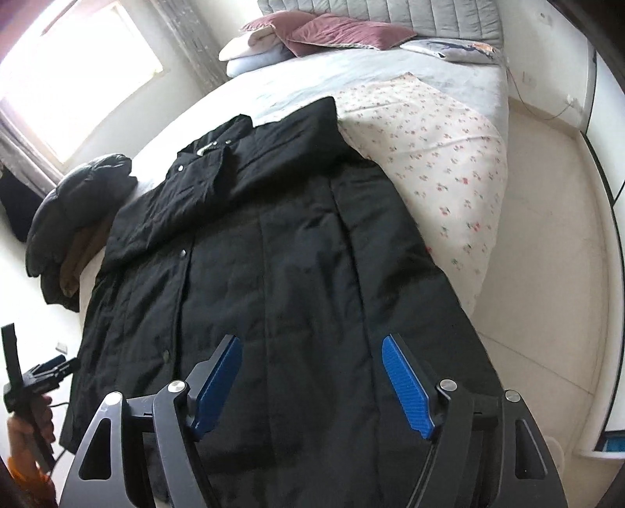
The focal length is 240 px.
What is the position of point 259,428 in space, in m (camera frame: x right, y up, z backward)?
(-0.046, -0.135, -0.174)

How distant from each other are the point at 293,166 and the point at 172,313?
0.862 feet

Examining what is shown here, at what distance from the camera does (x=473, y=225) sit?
0.235 metres

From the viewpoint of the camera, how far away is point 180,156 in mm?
529

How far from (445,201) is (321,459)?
302mm

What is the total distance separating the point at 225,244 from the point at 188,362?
0.539 feet

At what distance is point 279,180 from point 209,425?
1.067 feet

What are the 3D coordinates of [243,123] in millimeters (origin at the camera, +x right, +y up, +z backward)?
(-165, 356, -480)

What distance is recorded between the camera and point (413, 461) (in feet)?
0.369

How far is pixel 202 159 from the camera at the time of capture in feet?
1.348

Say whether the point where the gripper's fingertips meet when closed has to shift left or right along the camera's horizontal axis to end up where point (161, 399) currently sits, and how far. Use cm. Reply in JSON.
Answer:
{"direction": "left", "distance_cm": 5.3}

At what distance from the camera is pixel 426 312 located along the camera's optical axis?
17.1 centimetres

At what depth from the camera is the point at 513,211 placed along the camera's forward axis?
62.0 centimetres

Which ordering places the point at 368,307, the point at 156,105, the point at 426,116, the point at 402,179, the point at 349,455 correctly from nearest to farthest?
the point at 349,455, the point at 368,307, the point at 402,179, the point at 426,116, the point at 156,105

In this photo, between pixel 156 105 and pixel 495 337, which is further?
pixel 156 105

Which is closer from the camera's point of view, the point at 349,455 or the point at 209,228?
the point at 349,455

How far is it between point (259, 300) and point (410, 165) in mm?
278

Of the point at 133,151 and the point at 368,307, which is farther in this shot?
the point at 133,151

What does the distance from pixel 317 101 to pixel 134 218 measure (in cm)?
47.1

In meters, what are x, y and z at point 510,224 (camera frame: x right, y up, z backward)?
(0.673, 0.165, -0.604)

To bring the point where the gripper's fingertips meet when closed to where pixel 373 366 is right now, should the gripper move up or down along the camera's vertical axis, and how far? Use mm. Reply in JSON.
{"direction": "down", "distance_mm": 35}

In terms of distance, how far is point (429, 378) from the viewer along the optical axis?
0.252ft

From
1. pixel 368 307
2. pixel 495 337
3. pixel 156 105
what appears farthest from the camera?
pixel 156 105

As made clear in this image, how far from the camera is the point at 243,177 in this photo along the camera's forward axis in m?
0.353

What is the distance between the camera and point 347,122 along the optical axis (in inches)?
16.24

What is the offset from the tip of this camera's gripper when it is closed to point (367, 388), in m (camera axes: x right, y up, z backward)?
(0.039, -0.049, -0.032)

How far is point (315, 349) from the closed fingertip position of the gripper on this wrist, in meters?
0.084
